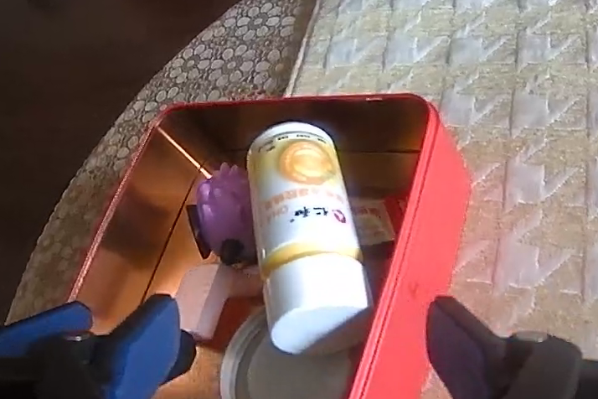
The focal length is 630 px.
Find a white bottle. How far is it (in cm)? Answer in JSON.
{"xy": [317, 296], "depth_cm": 23.7}
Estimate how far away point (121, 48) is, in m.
1.639
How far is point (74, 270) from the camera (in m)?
0.440
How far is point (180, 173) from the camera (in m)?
0.396
